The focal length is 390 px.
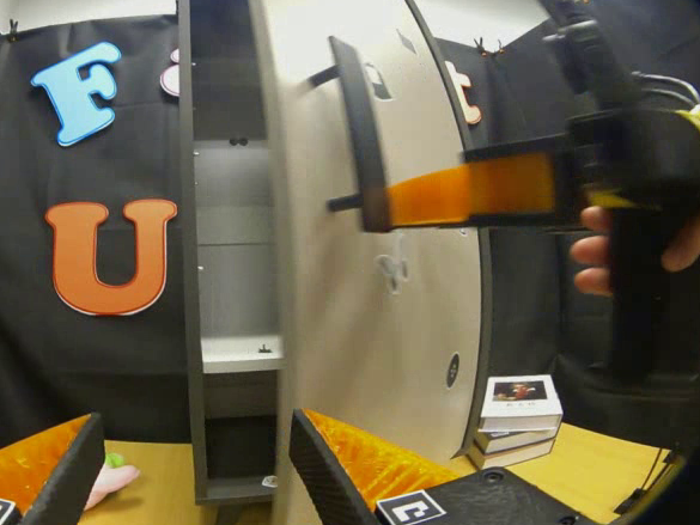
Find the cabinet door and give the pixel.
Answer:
(330, 209)

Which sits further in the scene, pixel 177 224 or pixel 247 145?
pixel 177 224

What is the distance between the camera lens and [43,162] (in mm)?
640

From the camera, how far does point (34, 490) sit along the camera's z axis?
0.057 meters

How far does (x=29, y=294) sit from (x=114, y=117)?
52.6 cm

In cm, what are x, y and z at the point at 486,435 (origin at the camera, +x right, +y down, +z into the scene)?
(27.4, 33.6, 59.6)

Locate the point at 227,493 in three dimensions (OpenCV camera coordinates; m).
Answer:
(-0.114, 0.315, 0.365)

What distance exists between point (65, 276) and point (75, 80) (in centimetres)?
57.8

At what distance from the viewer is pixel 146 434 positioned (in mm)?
743

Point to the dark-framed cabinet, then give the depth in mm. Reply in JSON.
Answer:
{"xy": [229, 293], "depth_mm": 621}

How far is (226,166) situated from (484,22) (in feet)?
4.203

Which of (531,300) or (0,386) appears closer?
(0,386)

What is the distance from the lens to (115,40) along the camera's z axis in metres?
0.713

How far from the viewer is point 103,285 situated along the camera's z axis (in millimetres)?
694

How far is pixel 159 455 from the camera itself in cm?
63.4

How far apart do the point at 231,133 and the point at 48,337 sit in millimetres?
651

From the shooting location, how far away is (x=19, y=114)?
60.3cm

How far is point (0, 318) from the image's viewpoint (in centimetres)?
58.3
